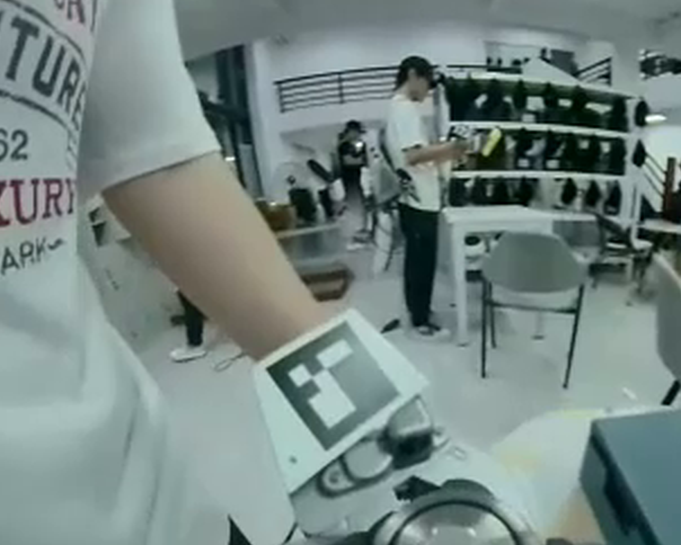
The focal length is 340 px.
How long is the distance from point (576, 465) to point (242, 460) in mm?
1558

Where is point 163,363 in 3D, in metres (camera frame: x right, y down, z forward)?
(-1.416, 0.633, 2.651)

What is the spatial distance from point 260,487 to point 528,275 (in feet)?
4.661

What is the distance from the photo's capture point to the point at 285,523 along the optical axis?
42.27 inches

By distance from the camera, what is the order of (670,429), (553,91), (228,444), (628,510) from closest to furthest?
(628,510) < (670,429) < (228,444) < (553,91)

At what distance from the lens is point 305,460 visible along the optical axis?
0.150 meters

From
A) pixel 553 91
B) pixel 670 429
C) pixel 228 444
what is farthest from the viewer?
pixel 553 91

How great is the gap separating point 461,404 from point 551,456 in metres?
1.333

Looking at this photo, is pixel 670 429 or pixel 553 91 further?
pixel 553 91

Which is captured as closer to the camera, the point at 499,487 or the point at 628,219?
the point at 499,487

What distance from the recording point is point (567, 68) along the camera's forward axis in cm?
668.8

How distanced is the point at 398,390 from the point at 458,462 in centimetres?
6.0

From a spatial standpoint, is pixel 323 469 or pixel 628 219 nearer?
pixel 323 469

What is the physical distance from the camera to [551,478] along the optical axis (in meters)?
0.226

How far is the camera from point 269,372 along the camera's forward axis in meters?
0.174

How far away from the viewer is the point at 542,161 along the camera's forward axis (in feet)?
8.984

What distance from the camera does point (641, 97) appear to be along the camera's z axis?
2364mm

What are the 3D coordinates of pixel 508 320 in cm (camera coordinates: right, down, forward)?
(114.5, 30.0, 213.5)

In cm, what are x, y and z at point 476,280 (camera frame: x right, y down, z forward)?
(123.4, 3.4, 298.8)

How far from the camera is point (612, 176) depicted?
2.569 meters

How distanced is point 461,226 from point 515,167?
5.002ft

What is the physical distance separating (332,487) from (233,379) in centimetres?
219.1

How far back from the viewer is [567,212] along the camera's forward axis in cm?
261.2
